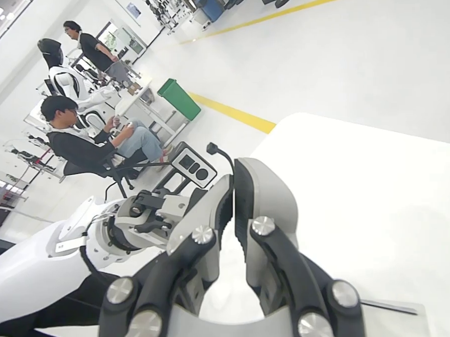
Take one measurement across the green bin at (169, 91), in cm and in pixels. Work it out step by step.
Physical size ≈ 50.3 cm
Edges: (163, 84), (198, 113)
Apparent size = √((198 - 163)² + (113 - 84)²) = 45 px
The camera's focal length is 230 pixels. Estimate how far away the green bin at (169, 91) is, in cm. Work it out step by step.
Depth = focal length × physical size / apparent size = 230 × 50.3 / 45 = 257.1 cm
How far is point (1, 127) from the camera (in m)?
4.756
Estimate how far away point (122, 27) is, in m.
5.413
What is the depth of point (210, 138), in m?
2.213
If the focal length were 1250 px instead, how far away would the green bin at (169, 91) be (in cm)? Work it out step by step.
Depth = focal length × physical size / apparent size = 1250 × 50.3 / 45 = 1397.2 cm
